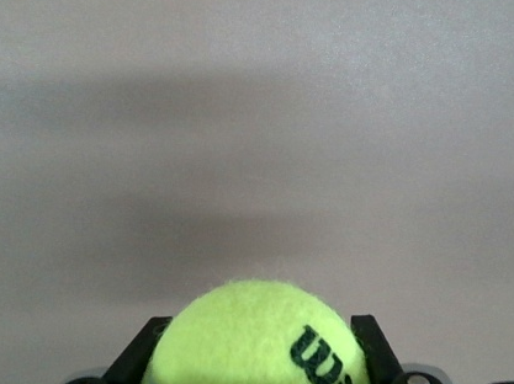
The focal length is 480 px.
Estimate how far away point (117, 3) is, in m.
0.27
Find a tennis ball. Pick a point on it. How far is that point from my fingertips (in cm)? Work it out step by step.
Where the fingertips would meet: at (262, 334), depth ~ 16.4 cm
Tennis ball: at (257, 371), depth ~ 10.5 cm
Forward = object depth - fingertip depth = 10.5 - 16.4 = -5.9 cm
Right of the fingertips ~ 0.3 cm
Down from the fingertips ~ -1.3 cm
Total distance = sqrt(forward**2 + right**2 + down**2) = sqrt((-5.9)**2 + 0.3**2 + (-1.3)**2) = 6.0 cm
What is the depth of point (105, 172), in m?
0.29
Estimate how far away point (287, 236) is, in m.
0.30
